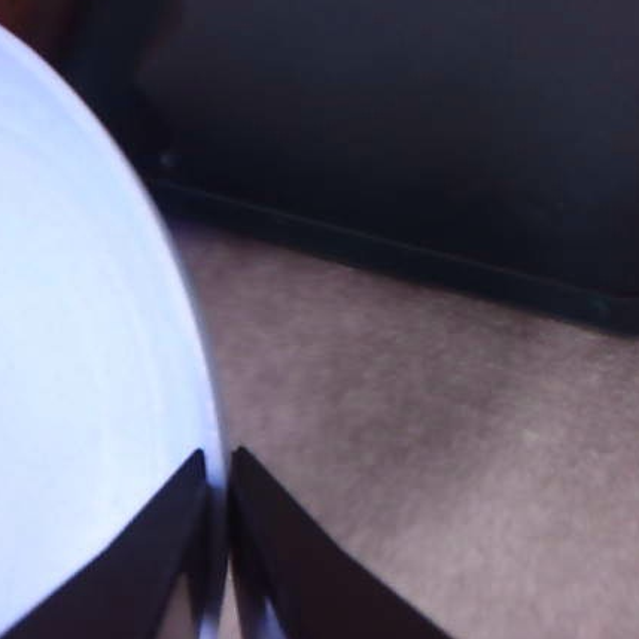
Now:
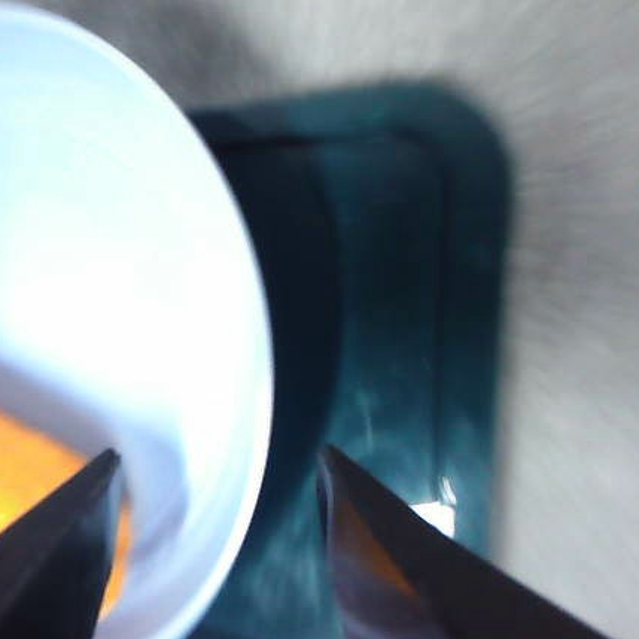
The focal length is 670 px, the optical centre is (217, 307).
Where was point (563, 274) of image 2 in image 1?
out of view
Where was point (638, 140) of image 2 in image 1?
out of view
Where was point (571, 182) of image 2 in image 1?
out of view
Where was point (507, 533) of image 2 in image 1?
out of view
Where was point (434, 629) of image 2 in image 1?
on the gripper
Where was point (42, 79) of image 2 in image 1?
out of view
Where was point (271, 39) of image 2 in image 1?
out of view
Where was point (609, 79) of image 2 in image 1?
out of view
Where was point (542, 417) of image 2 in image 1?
out of view
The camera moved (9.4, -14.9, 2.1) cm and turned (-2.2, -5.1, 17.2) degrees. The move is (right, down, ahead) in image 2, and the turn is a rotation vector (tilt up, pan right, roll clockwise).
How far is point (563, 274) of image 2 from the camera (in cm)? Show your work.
Same point in image 1: out of view, so can't triangulate
Estimated depth: about 15.3 cm
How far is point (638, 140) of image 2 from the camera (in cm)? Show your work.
Same point in image 1: out of view, so can't triangulate
Estimated depth: about 14.5 cm
